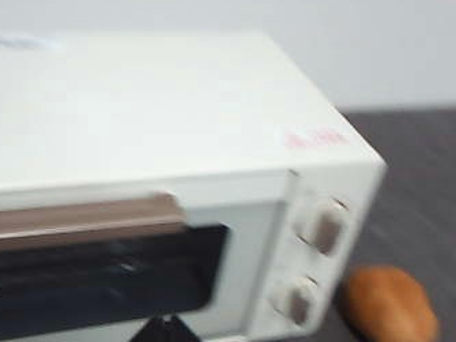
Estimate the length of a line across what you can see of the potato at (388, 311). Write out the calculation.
True size ≈ 6.4 cm
Edges: (366, 338), (415, 281)
Apparent size = √((415 − 366)² + (338 − 281)²) = 75 px
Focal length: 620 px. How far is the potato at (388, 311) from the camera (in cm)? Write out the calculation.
Distance = focal length × true size ÷ apparent size = 620 × 6.4 ÷ 75 = 52.9 cm
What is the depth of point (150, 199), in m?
0.365
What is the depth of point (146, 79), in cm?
46.2
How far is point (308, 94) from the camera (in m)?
0.463
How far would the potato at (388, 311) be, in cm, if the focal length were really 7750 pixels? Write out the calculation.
Distance = focal length × true size ÷ apparent size = 7750 × 6.4 ÷ 75 = 661.3 cm
